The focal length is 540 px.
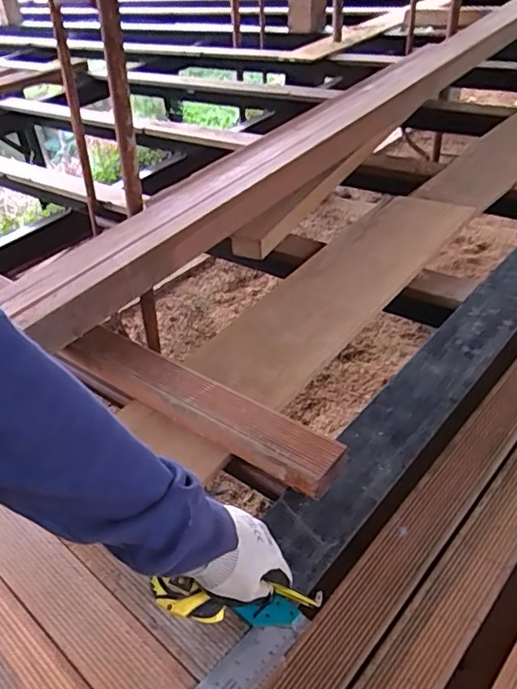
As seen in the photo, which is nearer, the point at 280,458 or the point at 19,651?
the point at 19,651

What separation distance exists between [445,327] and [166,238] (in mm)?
510

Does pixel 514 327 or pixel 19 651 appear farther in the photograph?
pixel 514 327

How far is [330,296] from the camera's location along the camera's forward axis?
985 millimetres

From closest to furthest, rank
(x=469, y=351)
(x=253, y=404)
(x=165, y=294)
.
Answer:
1. (x=253, y=404)
2. (x=469, y=351)
3. (x=165, y=294)

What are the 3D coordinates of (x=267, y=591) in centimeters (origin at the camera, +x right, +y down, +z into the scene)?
(0.8, 22.7, 47.0)

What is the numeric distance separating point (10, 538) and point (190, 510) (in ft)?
0.975

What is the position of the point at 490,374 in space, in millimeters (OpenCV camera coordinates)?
(358, 52, 876)

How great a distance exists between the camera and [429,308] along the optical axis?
1035 mm

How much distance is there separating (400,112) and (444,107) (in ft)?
1.848

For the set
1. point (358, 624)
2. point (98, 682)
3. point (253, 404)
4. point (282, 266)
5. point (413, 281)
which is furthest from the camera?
point (282, 266)

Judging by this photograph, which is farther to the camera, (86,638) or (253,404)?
(253,404)

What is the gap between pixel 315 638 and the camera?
571 millimetres

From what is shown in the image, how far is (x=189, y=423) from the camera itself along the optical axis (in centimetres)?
73.2

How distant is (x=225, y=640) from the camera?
0.466m

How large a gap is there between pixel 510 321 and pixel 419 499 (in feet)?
1.238

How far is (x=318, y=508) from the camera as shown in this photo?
64.7 centimetres

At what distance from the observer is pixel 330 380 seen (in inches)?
87.55

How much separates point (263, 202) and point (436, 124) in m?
1.135

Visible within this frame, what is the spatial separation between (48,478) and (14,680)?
26.7 centimetres

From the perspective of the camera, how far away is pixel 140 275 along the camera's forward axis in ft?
3.078

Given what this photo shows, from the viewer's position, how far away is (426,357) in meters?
0.873

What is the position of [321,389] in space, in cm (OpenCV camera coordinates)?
(24.5, 19.0, 217.8)
